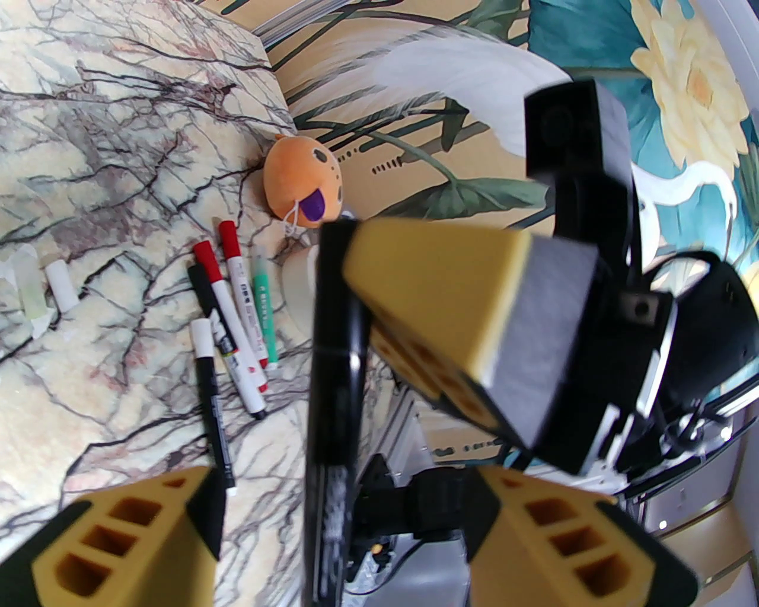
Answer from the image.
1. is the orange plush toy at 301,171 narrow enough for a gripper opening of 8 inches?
yep
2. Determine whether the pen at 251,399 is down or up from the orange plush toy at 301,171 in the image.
down
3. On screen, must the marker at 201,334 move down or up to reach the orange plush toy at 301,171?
up
